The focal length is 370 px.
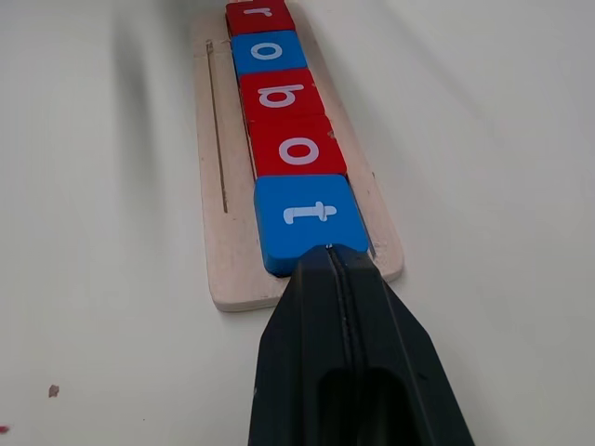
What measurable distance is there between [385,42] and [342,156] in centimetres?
10.6

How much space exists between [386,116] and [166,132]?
100mm

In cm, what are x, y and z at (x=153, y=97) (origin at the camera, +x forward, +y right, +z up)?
(17.6, -6.7, 6.1)

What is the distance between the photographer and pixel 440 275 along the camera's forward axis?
0.412 ft

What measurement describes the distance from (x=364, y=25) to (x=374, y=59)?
3.1 centimetres

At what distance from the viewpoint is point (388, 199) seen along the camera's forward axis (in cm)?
14.3

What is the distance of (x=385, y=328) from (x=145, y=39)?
20.3 cm

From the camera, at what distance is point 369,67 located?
18.9cm

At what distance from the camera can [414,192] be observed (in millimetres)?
145

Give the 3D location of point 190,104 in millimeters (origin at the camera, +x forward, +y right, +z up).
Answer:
(172, -48, 56)

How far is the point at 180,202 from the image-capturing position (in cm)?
14.2

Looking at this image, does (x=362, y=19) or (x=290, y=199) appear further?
(x=362, y=19)

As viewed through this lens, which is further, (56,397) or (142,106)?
(142,106)

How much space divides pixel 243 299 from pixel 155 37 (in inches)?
6.46

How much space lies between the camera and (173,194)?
5.69 inches

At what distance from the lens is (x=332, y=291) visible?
70mm

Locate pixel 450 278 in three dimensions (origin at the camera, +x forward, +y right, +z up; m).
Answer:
(0.125, 0.054, -0.019)

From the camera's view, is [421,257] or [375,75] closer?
[421,257]

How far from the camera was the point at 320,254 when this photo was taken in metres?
0.088

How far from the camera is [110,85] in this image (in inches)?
7.08

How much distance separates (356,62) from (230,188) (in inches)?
4.20
